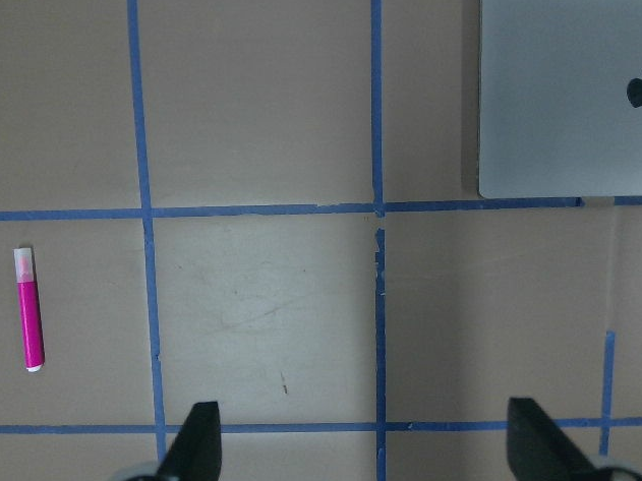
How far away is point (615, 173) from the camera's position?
457 mm

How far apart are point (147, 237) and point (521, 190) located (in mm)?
377

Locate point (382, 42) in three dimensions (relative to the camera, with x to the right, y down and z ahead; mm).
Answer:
(58, -189, 447)

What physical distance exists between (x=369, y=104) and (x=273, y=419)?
0.344 meters

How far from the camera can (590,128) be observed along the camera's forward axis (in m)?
0.451

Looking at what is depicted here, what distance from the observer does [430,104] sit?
454 millimetres

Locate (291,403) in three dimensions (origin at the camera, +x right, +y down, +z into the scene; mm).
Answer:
(-31, 174, 504)

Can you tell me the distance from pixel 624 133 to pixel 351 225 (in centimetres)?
27.9

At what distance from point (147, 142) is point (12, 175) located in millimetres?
141

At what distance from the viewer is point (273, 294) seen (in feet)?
1.596

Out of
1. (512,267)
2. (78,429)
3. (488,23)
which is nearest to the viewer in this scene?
(488,23)

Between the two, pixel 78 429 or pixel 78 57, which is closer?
pixel 78 57

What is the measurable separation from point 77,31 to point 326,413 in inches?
18.01

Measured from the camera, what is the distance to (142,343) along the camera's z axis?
0.498 m

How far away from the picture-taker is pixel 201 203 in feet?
1.556

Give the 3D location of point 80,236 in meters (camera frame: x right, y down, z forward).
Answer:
(-0.245, -0.004, 0.482)

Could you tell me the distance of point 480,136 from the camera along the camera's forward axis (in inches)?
17.90

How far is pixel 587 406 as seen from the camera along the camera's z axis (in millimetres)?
501

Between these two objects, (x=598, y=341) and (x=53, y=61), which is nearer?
(x=53, y=61)

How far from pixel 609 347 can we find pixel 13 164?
639 millimetres

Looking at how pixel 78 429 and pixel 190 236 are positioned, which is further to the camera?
pixel 78 429

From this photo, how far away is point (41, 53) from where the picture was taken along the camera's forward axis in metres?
0.455

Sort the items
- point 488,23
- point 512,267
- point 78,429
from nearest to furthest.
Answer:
point 488,23, point 512,267, point 78,429
